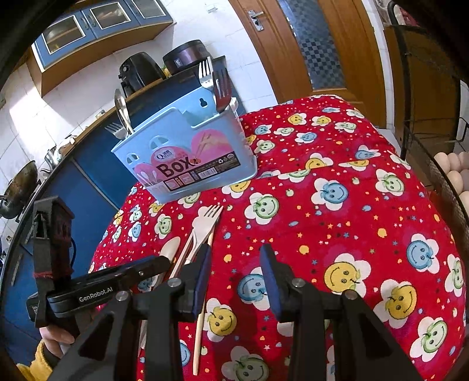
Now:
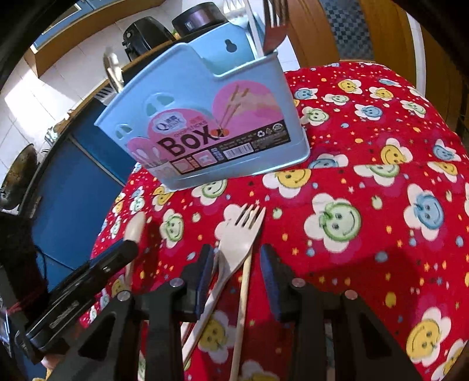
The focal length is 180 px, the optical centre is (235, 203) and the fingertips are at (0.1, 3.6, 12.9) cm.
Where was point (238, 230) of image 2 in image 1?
[205, 219]
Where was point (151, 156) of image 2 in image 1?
[151, 177]
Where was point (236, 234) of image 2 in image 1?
[204, 221]
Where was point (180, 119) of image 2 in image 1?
[171, 152]
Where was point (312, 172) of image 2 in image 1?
[251, 181]
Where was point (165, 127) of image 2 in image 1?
[162, 157]
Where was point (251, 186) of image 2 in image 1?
[214, 194]
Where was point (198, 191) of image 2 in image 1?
[182, 200]
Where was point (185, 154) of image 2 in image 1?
[174, 175]
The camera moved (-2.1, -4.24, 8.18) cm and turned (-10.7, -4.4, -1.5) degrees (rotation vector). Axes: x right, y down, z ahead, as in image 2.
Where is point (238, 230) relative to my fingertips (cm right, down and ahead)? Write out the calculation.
Same point in image 1: (205, 219)
Lens distortion: small
Without the rotation = (205, 219) rotated by (10.7, 4.4, 1.5) degrees = (219, 185)
Shift in y = 185 - 230 = -45 px
Pixels from centre = 185 - 203 = -18 px
Depth = (focal length * move down - pixels from centre * move ahead) / shift = (180 * (-4.24) - (-18) * 8.18) / (-45) = (-763.2 - (-147.24)) / (-45) = -615.96 / (-45) = 13.7 cm
Right of the camera = (x - centre x) * depth / focal length = (238 - 235) * 13.7 / 180 = 0.2 cm
Down from the camera = (y - centre y) * depth / focal length = (230 - 203) * 13.7 / 180 = 2.1 cm
Offset = (right, down, depth) - fingertips = (0.2, 2.1, 13.7) - (0.1, 3.6, 12.9) = (0.1, -1.5, 0.8) cm
Between the fingers? maybe
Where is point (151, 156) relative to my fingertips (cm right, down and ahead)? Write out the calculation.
Same point in image 1: (151, 177)
Lens distortion: noticeable, but triangulation still works here
Without the rotation = (151, 177) rotated by (10.7, 4.4, 1.5) degrees = (165, 141)
Shift in y = 141 - 156 = -15 px
Pixels from centre = 141 - 203 = -62 px
Depth = (focal length * move down - pixels from centre * move ahead) / shift = (180 * (-4.24) - (-62) * 8.18) / (-15) = (-763.2 - (-507.16)) / (-15) = -256.04 / (-15) = 17.1 cm
Right of the camera ~ -8.8 cm
Down from the camera ~ -4.9 cm
Offset = (right, down, depth) - fingertips = (-8.8, -4.9, 17.1) - (0.1, 3.6, 12.9) = (-8.9, -8.5, 4.2) cm
Between the fingers? no
